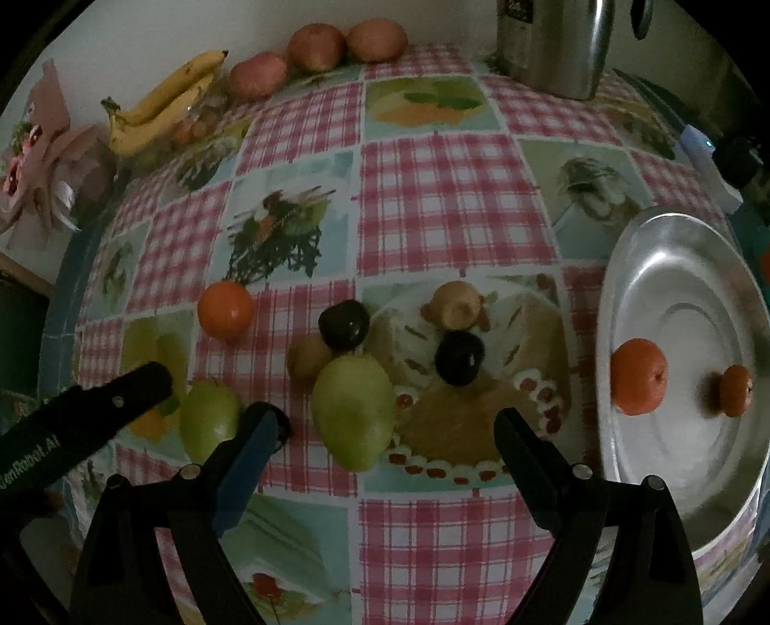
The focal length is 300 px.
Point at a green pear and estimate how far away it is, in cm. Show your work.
Position in the image: (354, 398)
Opposite edges: (312, 413), (395, 413)
Apparent size = 395 - 312 = 83 px
True size ≈ 3.7 cm
Distance from the camera = focal length * true size / apparent size = 300 * 3.7 / 83 = 13.4 cm
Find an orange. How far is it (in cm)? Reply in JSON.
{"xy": [225, 309], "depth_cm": 15.7}
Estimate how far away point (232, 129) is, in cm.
26.5
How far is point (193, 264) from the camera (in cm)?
21.0
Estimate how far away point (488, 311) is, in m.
0.16
